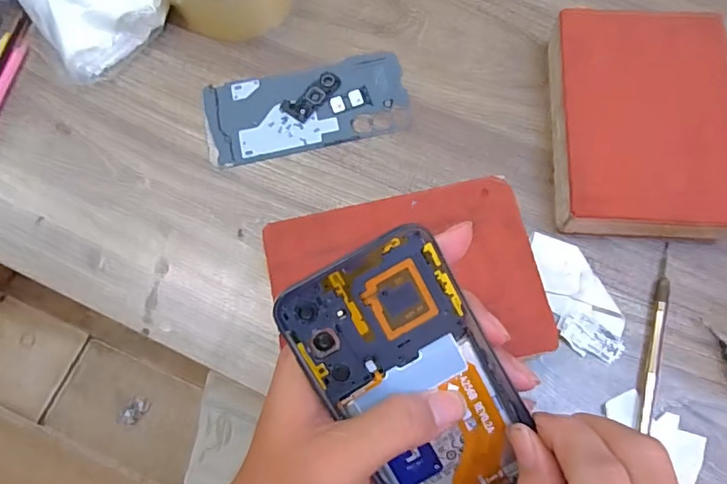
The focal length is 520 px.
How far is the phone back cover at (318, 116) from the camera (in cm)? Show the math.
Edges: (206, 131), (406, 90)
True span ~ 15.6 cm
Apparent span = sqrt((406 - 206)**2 + (131 - 90)**2) = 204 px
Depth = focal length * true span / apparent span = 520 * 15.6 / 204 = 39.8 cm
